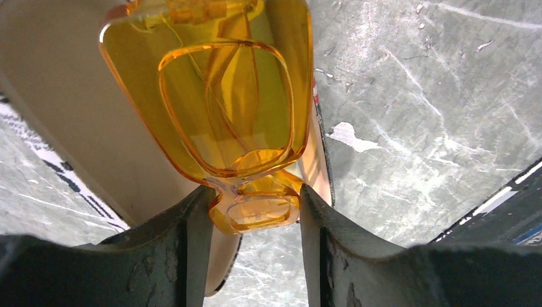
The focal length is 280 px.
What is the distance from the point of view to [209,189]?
0.419 feet

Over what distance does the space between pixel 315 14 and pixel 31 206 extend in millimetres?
255

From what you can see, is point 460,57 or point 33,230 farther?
point 33,230

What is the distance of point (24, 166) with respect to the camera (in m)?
0.189

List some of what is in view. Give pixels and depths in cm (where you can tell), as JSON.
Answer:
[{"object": "pouch", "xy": [67, 109], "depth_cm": 9.1}, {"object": "sunglasses", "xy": [229, 109]}]

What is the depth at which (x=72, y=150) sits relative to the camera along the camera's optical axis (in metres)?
0.092

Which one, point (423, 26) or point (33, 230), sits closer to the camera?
point (423, 26)

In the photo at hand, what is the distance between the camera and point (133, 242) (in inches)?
2.84

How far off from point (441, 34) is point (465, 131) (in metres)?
0.067

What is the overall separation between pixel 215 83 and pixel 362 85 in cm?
9.3

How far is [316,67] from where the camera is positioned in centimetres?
13.9

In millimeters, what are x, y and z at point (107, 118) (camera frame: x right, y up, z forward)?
(-61, 13, 104)

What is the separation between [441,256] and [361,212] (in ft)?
0.645

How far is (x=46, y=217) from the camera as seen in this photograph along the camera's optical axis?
0.756ft

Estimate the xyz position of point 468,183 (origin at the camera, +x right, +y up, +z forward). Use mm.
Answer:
(139, -21, 195)

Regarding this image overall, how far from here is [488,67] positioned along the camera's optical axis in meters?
0.137

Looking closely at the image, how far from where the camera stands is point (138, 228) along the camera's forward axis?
85 millimetres

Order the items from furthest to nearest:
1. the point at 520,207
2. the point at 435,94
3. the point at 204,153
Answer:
1. the point at 520,207
2. the point at 435,94
3. the point at 204,153
